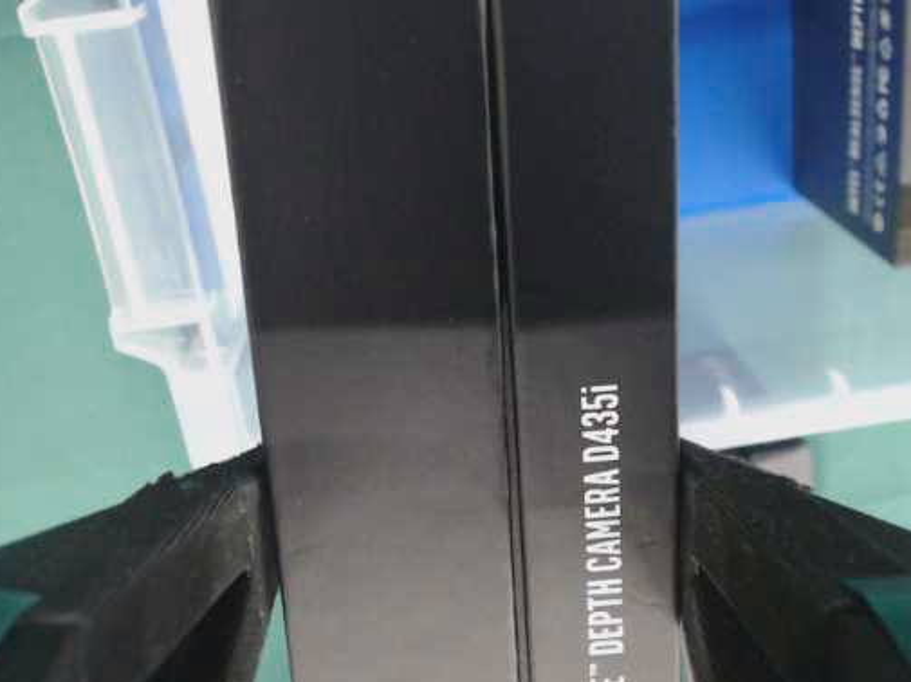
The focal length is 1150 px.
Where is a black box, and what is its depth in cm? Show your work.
Position in the image: (451, 163)
Endpoints: (261, 408), (674, 406)
Size in the image = √((674 − 261)² + (408 − 406)²) = 413 px
Physical size ≈ 5.3 cm
Distance = focal length × physical size ÷ size in the image = 1150 × 5.3 ÷ 413 = 14.8 cm
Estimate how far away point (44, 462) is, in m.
0.466
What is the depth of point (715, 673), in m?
0.137
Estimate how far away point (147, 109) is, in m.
0.260
